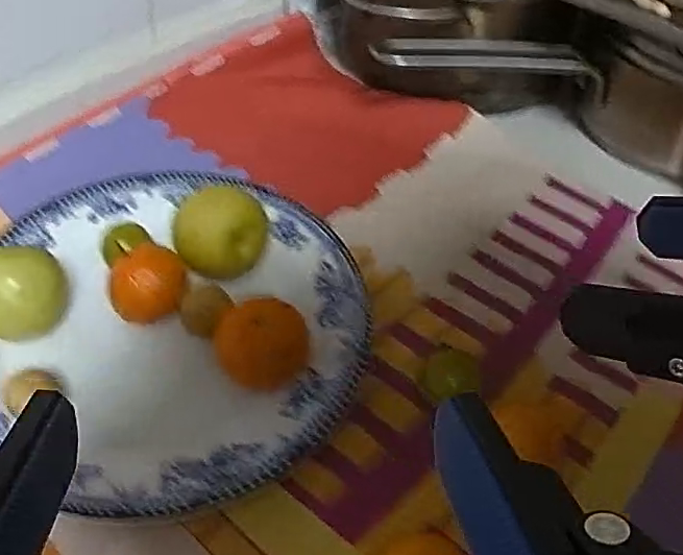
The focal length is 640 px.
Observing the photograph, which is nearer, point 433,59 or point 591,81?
point 433,59

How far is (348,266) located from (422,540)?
6.08 inches

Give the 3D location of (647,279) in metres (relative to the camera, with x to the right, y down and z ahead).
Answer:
(0.181, 0.003, 0.348)

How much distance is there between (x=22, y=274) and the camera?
275 mm

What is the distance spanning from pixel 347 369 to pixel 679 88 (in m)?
0.29

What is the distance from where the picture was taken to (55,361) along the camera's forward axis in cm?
28.8

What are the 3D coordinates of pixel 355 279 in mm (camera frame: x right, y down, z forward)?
(7, 1, 323)

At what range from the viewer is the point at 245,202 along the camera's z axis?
315 mm

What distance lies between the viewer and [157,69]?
446mm

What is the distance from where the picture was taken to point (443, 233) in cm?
37.0

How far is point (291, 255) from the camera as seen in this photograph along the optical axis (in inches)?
13.37

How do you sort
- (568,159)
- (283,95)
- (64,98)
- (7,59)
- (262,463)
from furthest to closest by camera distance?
(283,95), (568,159), (64,98), (7,59), (262,463)

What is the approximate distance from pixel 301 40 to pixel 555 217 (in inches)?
9.85

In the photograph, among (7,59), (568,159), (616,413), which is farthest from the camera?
(568,159)

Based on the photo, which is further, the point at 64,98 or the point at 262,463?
the point at 64,98

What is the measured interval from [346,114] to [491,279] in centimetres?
17.5

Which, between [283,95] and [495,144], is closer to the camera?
[495,144]

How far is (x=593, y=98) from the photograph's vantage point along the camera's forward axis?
425 mm

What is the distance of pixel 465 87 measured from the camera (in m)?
0.44

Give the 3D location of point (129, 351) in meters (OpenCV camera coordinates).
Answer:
(-0.102, 0.037, 0.297)

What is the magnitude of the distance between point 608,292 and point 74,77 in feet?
1.28

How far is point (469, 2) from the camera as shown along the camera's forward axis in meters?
0.39

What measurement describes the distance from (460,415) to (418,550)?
0.411 feet
